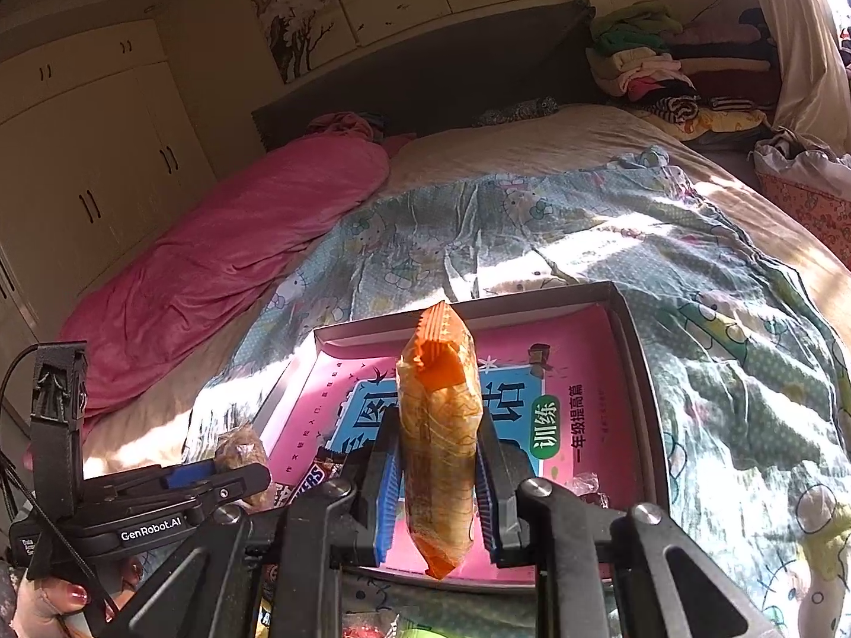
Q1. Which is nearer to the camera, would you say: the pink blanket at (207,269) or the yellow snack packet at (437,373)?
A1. yellow snack packet

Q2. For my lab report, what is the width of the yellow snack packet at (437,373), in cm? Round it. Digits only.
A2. 2

